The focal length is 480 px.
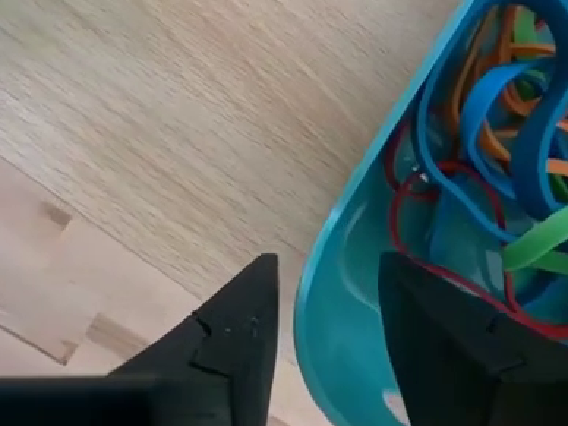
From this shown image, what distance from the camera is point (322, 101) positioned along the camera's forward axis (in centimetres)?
29.0

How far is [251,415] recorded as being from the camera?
7.3cm

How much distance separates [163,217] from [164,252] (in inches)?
0.87

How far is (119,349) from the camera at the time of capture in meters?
0.309

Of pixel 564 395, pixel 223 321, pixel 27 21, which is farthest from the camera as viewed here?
pixel 27 21

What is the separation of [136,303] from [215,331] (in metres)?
0.253

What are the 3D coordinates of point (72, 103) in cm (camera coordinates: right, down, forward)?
(-12.8, -6.6, 28.9)

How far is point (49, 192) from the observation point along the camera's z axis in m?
0.296

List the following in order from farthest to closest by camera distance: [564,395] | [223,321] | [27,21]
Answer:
[27,21]
[223,321]
[564,395]

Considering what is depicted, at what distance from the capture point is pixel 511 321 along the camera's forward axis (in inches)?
2.93

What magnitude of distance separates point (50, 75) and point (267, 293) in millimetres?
263

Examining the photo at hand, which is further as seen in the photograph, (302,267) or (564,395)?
(302,267)

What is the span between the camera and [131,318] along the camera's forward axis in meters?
0.307

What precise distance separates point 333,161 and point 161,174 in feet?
0.346

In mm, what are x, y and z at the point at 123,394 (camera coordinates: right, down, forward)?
(-12, 13, 35)

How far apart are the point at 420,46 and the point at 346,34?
0.046 meters

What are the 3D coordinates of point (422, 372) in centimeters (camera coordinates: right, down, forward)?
(2.4, 2.8, 8.3)

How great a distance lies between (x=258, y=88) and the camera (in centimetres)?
28.8

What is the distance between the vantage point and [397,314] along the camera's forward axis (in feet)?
0.313

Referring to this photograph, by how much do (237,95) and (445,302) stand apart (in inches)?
9.14

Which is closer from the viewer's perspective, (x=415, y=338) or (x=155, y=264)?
(x=415, y=338)

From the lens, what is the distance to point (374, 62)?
0.287 metres
